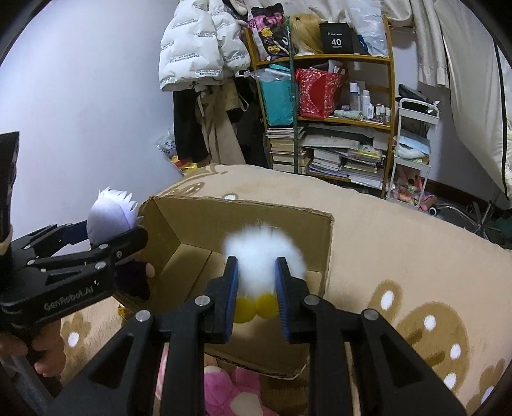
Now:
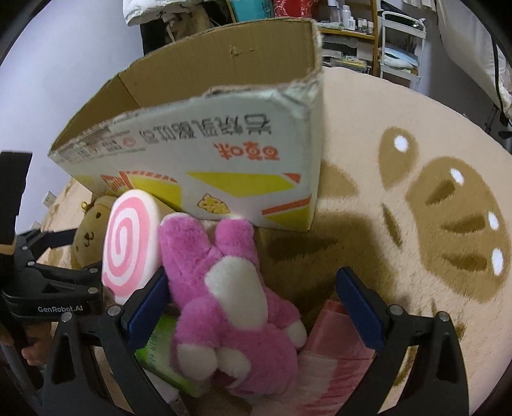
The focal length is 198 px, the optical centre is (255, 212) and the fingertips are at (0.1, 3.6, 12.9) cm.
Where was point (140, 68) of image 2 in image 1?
[174, 204]
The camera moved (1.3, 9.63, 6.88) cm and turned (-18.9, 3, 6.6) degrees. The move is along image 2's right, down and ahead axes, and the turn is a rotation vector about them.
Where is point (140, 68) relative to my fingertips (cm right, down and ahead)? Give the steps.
Same point in image 1: (174, 204)
Lens distortion: too large to triangulate
Depth: about 16.0 cm
Right of the camera: about -13.9 cm
Down from the camera: about -17.4 cm
From the fingertips = (right, down, depth) - fingertips = (-13.9, -17.4, 16.0) - (0.1, 3.6, 12.9) = (-14.0, -21.0, 3.1) cm
Would the fingertips close on that exact spot? no
